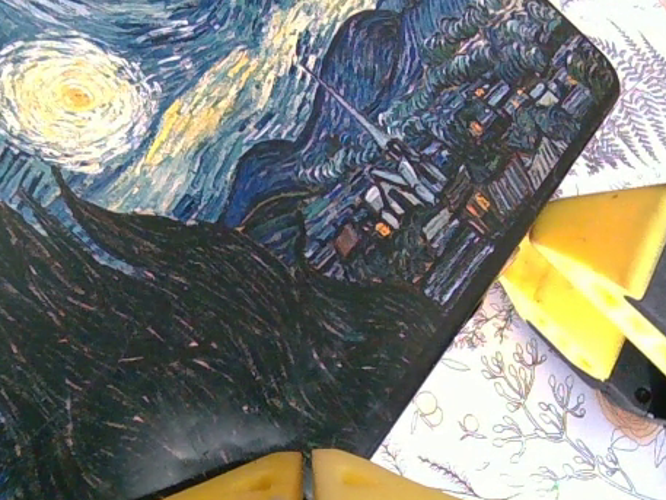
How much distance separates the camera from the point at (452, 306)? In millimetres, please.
~126 mm.

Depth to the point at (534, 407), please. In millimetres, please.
~235 mm.

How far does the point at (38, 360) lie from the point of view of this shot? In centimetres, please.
~8.5 cm.

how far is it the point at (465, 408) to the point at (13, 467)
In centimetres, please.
~17.5 cm.

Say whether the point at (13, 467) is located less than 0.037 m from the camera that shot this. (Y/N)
N.

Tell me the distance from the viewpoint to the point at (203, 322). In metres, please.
~0.099 m.

